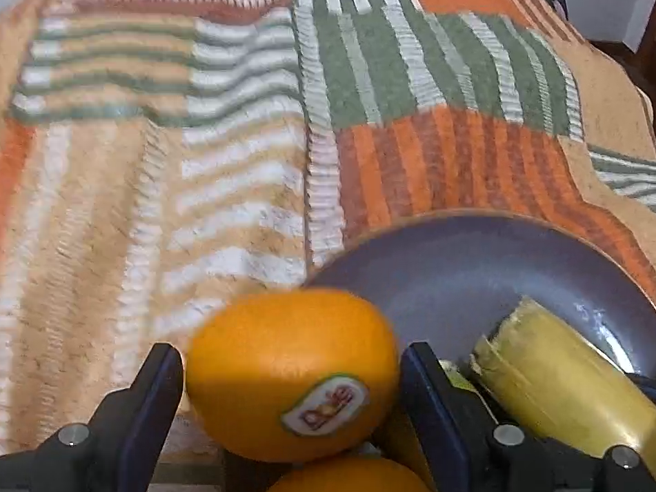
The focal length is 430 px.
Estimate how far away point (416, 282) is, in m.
0.16
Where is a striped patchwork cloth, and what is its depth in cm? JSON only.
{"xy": [190, 119], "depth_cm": 24.8}
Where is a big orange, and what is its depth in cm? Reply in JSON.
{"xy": [294, 377], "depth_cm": 9.0}
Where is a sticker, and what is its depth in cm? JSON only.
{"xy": [336, 399], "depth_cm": 9.1}
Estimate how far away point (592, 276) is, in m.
0.15
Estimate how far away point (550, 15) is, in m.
0.33
